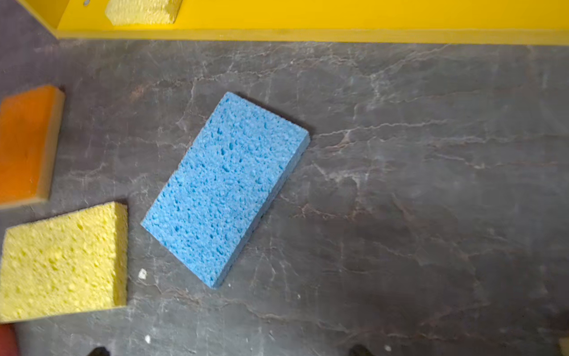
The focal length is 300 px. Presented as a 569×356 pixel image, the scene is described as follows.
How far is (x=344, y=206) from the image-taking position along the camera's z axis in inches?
8.27

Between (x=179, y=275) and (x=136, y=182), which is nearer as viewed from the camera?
(x=179, y=275)

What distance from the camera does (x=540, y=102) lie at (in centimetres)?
21.7

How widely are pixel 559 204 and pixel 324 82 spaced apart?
0.151m

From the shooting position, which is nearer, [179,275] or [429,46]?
[179,275]

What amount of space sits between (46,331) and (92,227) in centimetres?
9.1

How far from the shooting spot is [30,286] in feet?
0.669

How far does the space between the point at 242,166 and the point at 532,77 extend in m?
0.186

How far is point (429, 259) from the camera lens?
19.3cm

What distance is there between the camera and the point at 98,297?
193 mm

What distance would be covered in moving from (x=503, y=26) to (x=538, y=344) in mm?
173

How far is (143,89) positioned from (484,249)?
0.284 metres

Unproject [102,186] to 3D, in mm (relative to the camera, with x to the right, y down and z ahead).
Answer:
(-164, 7, 244)

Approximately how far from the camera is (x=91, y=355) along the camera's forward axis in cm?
7.6

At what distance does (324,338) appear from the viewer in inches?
7.25

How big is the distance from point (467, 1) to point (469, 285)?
17.1 cm

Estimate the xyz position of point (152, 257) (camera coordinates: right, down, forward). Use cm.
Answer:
(-10.3, 5.8, 21.5)

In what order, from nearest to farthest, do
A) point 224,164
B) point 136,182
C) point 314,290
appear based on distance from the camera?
point 314,290 < point 224,164 < point 136,182

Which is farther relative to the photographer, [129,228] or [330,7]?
[330,7]

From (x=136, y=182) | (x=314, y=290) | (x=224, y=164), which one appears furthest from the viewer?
(x=136, y=182)

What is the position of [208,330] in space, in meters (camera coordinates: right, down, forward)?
(-0.052, 0.097, 0.193)

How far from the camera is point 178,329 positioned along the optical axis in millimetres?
195

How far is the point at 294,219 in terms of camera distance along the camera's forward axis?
21.1 cm
